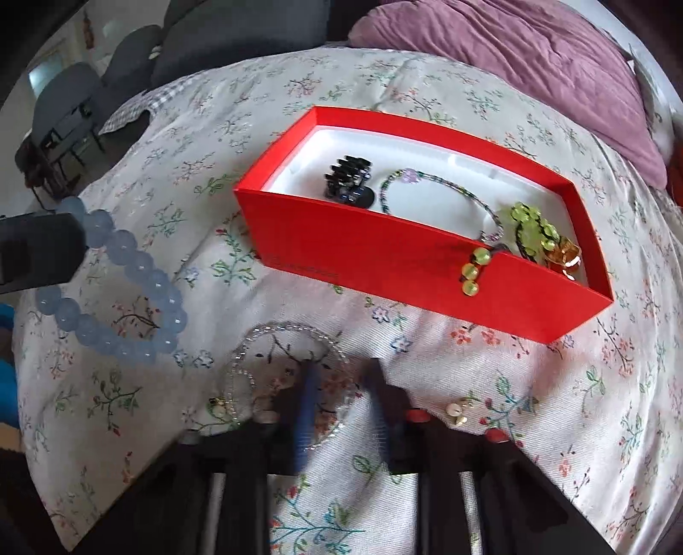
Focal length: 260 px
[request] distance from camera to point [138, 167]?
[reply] around 243 millimeters
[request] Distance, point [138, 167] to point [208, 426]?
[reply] around 352 millimeters
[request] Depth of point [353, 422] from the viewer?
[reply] around 105 millimeters
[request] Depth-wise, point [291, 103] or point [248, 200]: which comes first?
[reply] point [248, 200]
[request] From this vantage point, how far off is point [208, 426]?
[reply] around 104 millimeters
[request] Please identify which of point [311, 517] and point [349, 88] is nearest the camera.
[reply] point [311, 517]
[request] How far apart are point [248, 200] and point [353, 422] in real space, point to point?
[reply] around 104 millimeters
